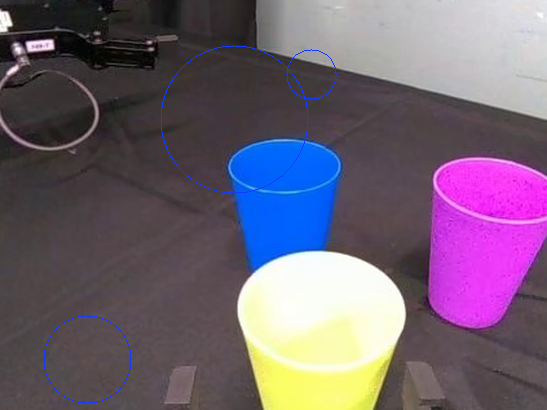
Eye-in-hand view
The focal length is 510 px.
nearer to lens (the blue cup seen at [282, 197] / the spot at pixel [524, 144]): the blue cup seen at [282, 197]
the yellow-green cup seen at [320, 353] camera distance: 0.236m
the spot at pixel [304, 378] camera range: 0.172m
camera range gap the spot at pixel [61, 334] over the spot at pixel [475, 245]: 0.042m
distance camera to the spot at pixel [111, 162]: 0.472m
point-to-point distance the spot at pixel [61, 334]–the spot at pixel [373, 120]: 0.372m
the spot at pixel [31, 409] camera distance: 0.251m
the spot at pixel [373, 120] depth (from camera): 0.537m
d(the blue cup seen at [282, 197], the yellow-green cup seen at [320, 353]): 0.081m
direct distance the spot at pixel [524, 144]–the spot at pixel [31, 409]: 0.455m
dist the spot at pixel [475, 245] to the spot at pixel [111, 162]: 0.338m
